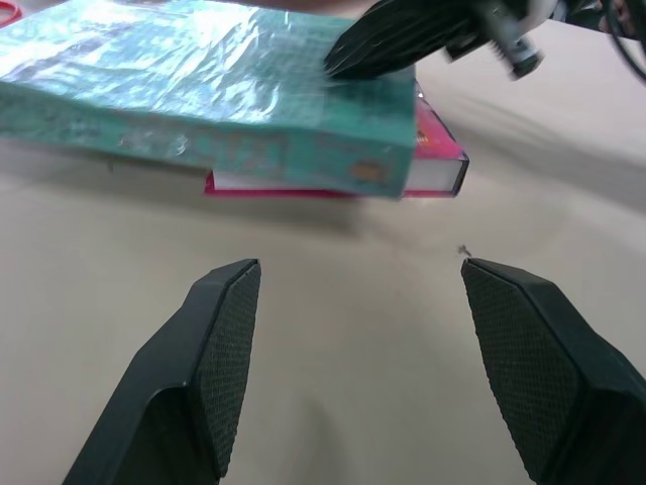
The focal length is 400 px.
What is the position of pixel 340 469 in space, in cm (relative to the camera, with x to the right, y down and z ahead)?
(0.5, 6.6, 11.6)

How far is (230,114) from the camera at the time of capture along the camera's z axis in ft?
0.586

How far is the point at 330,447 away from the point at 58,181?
0.622ft

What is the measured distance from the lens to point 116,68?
0.656 feet

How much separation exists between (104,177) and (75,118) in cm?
3.7

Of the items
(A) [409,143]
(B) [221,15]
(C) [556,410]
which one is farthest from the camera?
(B) [221,15]

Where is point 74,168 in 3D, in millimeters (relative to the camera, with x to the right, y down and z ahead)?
(-135, -42, 212)

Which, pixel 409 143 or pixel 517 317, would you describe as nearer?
pixel 517 317

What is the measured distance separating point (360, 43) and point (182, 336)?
0.188 meters

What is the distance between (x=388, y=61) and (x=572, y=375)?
7.26 inches

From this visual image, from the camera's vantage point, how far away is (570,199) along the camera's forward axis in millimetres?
240

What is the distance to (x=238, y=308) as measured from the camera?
0.270 ft

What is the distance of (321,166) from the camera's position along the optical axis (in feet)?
0.608

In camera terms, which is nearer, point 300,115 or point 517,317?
point 517,317

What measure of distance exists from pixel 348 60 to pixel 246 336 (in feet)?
0.561

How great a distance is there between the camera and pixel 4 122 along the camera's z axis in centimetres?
19.0

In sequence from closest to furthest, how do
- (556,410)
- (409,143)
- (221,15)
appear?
(556,410), (409,143), (221,15)

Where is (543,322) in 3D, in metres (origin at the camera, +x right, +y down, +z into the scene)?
(0.038, 0.014, 0.068)

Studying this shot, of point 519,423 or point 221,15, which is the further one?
point 221,15

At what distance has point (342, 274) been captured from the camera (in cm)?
18.3

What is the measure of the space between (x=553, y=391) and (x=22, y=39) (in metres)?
0.281

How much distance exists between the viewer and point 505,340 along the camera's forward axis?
0.081 m

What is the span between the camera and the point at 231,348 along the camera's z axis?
0.075 m
